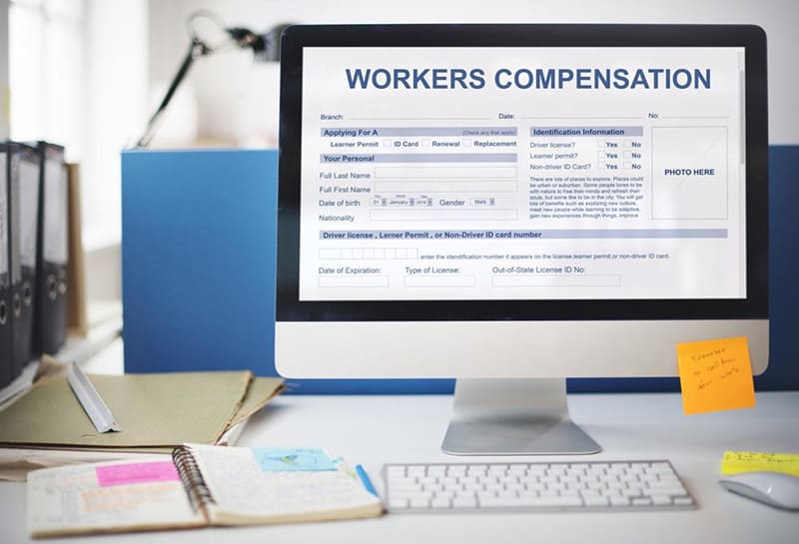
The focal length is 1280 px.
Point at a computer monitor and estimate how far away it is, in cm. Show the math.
Location: (518, 209)
Edges: (279, 237), (766, 185)
Span in the image = √((766 − 279)² + (237 − 185)²) = 490 px
Real span ≈ 50.7 cm
Depth = focal length × real span / span in the image = 1280 × 50.7 / 490 = 132.4 cm
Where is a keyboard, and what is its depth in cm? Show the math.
Location: (533, 487)
Edges: (387, 487), (683, 487)
Span in the image = 683 − 387 = 296 px
Real span ≈ 27.3 cm
Depth = focal length × real span / span in the image = 1280 × 27.3 / 296 = 118.1 cm
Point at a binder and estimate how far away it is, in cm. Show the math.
Location: (22, 249)
Edges: (18, 374), (24, 145)
Span in the image = √((24 − 18)² + (374 − 145)²) = 229 px
Real span ≈ 29.7 cm
Depth = focal length × real span / span in the image = 1280 × 29.7 / 229 = 166.0 cm
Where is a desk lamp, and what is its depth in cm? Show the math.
Location: (204, 48)
Edges: (136, 142), (286, 26)
Span in the image = √((286 − 136)² + (142 − 26)²) = 190 px
Real span ≈ 31.0 cm
Depth = focal length × real span / span in the image = 1280 × 31.0 / 190 = 208.8 cm
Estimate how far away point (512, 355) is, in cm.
131.2
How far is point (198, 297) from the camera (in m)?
1.570
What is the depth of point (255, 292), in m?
1.571
